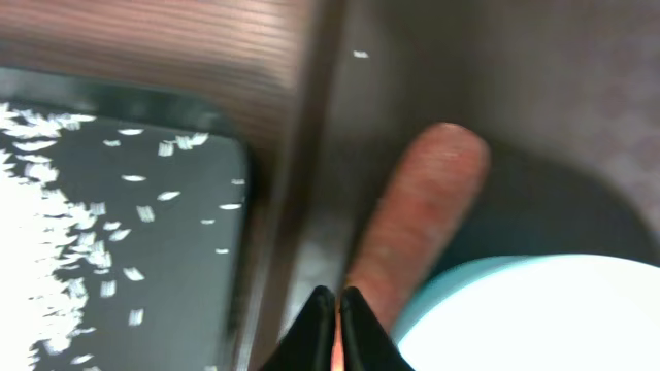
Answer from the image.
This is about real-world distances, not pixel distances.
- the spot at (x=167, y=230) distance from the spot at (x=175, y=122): 4.7 centimeters.
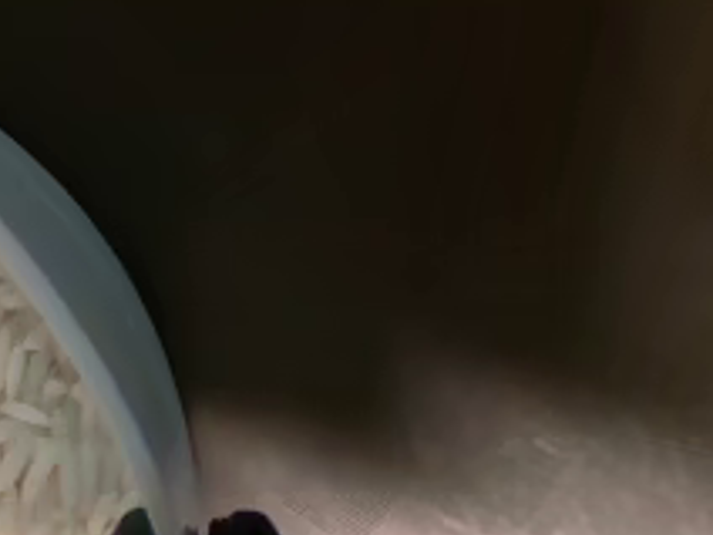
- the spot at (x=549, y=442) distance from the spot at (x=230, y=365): 3.4 centimeters.
